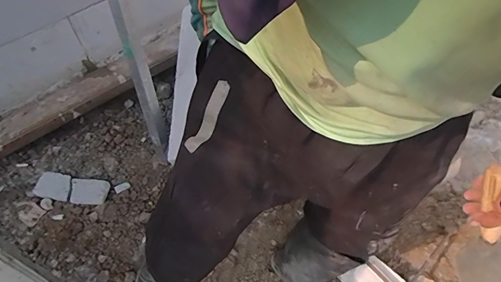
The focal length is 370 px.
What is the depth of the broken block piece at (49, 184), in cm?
113.1
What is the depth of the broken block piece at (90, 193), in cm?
112.7
